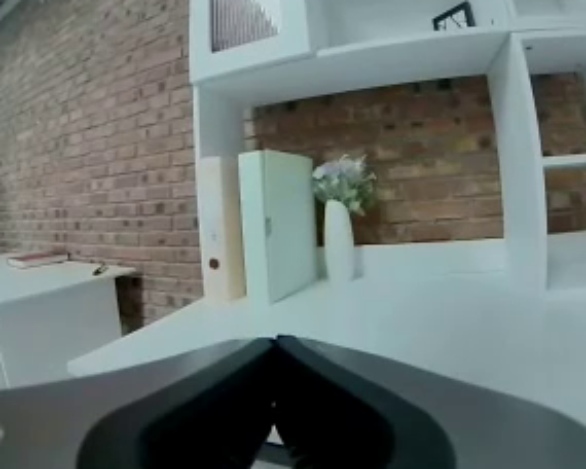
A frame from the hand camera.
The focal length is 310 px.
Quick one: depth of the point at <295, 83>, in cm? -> 72.1 cm
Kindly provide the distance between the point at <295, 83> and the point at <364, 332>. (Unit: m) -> 0.593 m
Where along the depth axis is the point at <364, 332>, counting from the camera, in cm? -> 49.4 cm
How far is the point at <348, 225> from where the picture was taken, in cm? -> 76.5 cm
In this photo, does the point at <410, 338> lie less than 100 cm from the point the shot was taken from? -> yes
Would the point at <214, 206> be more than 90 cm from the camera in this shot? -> no
